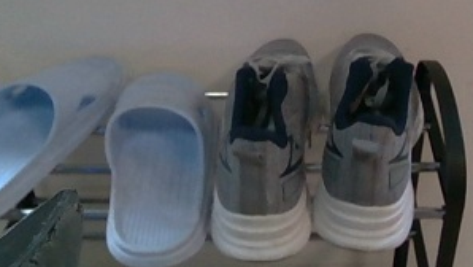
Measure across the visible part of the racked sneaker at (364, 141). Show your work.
Actual size ≈ 6.6 cm
Opposite edges: (328, 138), (411, 147)
Apparent size = √((411 − 328)² + (147 − 138)²) = 83 px
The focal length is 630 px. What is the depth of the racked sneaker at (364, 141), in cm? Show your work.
Distance = focal length × actual size ÷ apparent size = 630 × 6.6 ÷ 83 = 50.1 cm
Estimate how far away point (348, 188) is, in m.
0.500
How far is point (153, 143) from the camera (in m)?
0.567
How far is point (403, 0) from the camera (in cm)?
60.9
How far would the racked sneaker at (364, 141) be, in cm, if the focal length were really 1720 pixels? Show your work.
Distance = focal length × actual size ÷ apparent size = 1720 × 6.6 ÷ 83 = 136.8 cm
